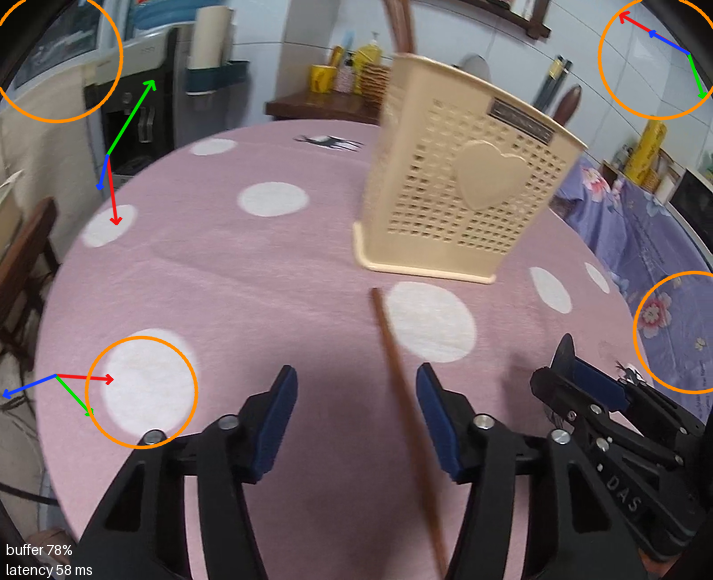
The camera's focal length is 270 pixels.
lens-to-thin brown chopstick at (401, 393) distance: 14.9 cm.
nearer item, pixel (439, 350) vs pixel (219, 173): Pixel (439, 350).
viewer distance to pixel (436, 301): 20.1 cm.
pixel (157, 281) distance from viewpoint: 16.0 cm.
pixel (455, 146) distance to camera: 13.2 cm.
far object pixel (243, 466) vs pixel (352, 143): Pixel (352, 143).
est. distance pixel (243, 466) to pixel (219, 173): 31.2 cm.
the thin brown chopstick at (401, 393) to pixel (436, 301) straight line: 8.1 cm.
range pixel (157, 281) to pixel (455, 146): 21.7 cm.
